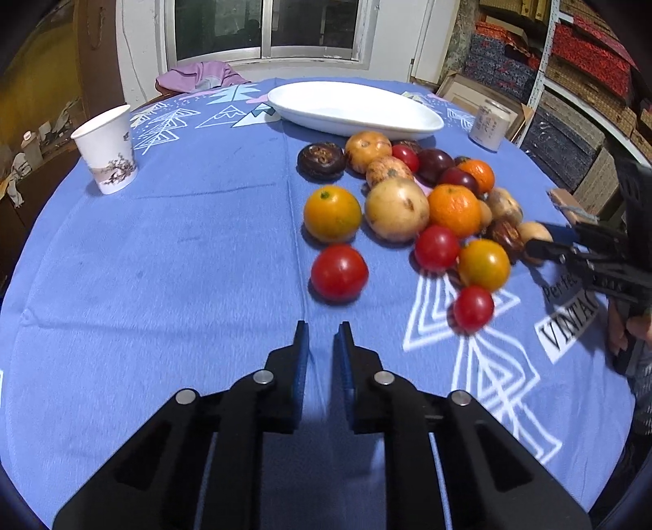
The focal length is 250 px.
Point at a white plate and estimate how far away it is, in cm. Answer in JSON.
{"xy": [345, 109], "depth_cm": 34.5}
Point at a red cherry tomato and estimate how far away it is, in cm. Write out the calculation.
Pixel: (340, 273)
Opposite edges: (322, 296), (356, 250)
Apparent size = √((356 - 322)² + (296 - 250)²) = 57 px
True size ≈ 3.1 cm
Depth = focal length · true size / apparent size = 250 · 3.1 / 57 = 13.6 cm
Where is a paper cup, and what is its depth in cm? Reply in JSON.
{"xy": [118, 168], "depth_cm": 18.2}
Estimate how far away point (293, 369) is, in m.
0.08
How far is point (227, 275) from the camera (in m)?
0.15
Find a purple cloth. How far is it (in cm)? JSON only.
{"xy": [211, 74], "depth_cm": 73.3}
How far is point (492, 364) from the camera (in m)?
0.12
